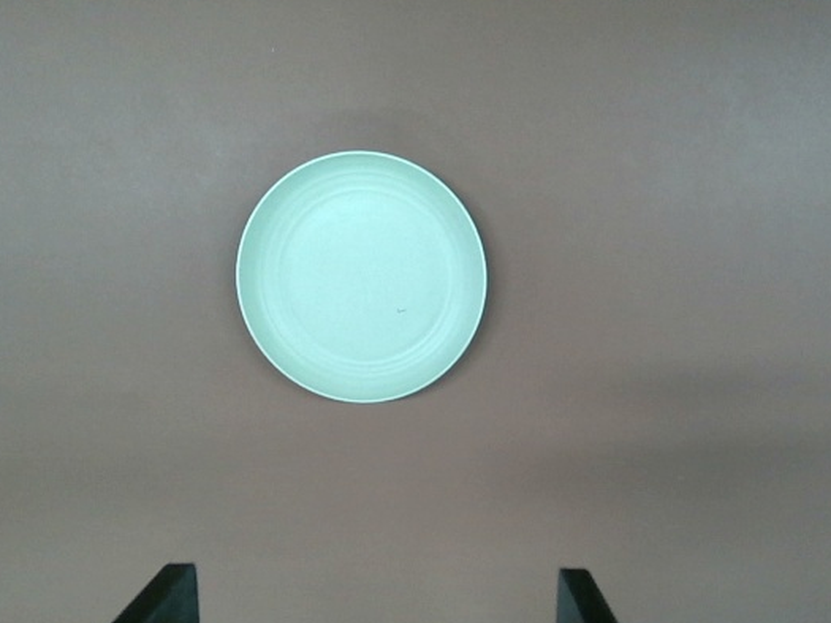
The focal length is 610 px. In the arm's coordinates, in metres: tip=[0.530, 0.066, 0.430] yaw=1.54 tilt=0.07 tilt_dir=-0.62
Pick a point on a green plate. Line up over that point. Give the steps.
Green plate: pixel (361, 261)
Where the gripper would land: (424, 345)
Offset right in the image ≈ -0.057 m
Offset up in the image ≈ 0.078 m
Image right, in the arm's axes = (cos(yaw), sin(yaw)) = (cos(1.54), sin(1.54)) = (0.031, 1.000)
Image up, in the arm's axes = (-sin(yaw), cos(yaw)) = (-1.000, 0.031)
Move = offset right * image right + offset up * image up = -0.057 * (0.031, 1.000) + 0.078 * (-1.000, 0.031) = (-0.080, -0.055) m
Goal = tip + move = (0.530, 0.066) + (-0.080, -0.055) = (0.450, 0.011) m
Distance to move = sqrt((-0.080)^2 + (-0.055)^2) = 0.097 m
Lined up to begin with (within 0.02 m)? 0.097 >= 0.02, so no
